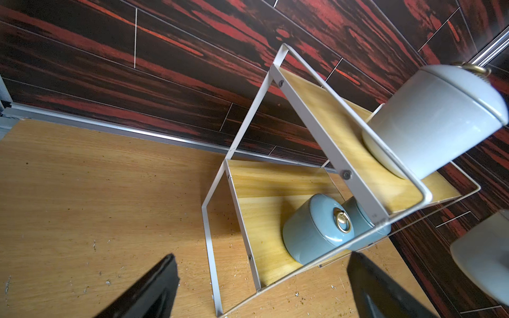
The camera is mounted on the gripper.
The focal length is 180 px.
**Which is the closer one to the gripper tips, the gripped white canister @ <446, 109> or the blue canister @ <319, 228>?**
the blue canister

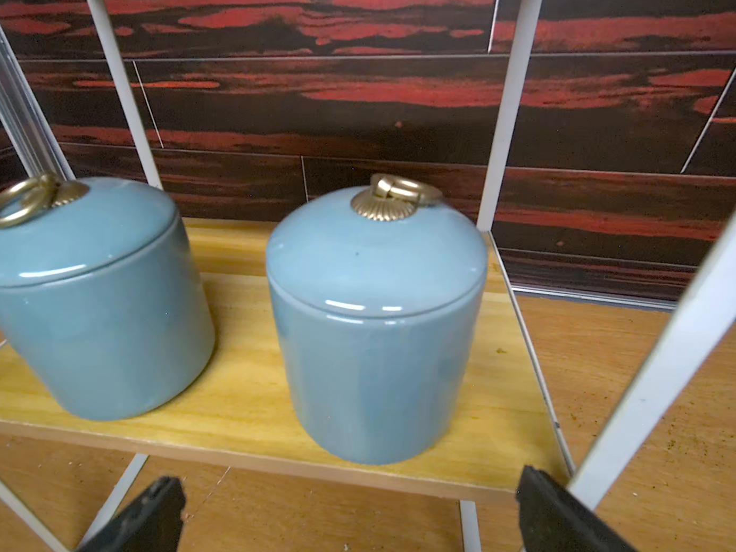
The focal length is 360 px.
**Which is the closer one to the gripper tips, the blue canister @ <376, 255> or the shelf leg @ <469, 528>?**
the blue canister

